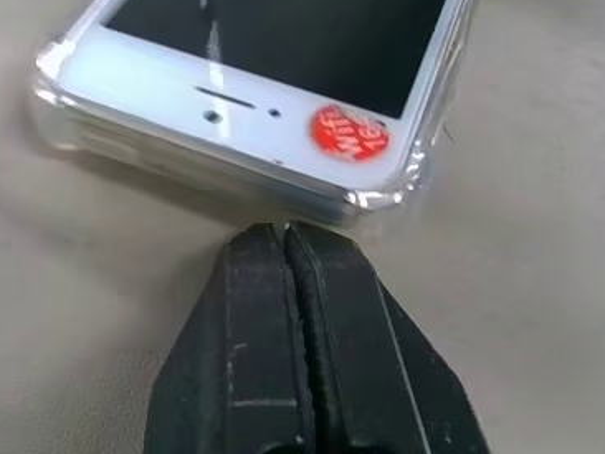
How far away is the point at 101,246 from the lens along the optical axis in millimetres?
100

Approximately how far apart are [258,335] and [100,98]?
50mm

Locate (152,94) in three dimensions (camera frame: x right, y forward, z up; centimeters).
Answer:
(-2.3, 9.9, 2.0)

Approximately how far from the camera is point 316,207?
0.100 meters

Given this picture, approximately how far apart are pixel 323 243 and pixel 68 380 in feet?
0.131

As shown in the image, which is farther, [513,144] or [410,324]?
[513,144]

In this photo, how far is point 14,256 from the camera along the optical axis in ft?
0.315

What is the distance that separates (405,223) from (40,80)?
0.203ft

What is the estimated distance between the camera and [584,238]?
0.373 feet

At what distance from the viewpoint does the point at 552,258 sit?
110 millimetres

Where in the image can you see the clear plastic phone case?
(50, 98)

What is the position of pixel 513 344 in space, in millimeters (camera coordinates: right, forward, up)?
(31, 100, -17)

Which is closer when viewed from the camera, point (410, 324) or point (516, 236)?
point (410, 324)

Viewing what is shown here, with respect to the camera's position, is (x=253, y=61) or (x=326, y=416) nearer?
(x=326, y=416)

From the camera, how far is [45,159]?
10.5cm

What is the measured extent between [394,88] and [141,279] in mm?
52

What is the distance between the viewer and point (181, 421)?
0.060m

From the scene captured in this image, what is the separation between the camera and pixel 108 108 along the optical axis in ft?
0.314
